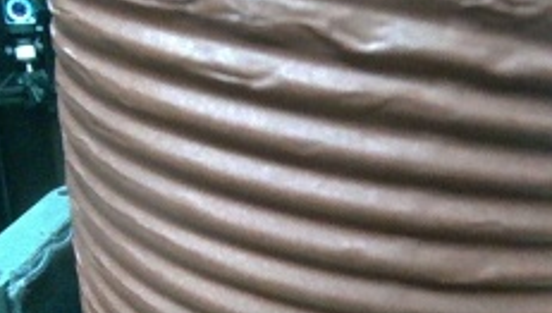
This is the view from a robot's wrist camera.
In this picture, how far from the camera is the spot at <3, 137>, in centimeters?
134.1
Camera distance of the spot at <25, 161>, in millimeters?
1406
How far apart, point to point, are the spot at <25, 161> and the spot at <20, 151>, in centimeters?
3.2
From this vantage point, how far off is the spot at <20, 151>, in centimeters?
138.8
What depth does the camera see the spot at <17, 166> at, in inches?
54.7
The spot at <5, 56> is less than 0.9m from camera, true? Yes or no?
No
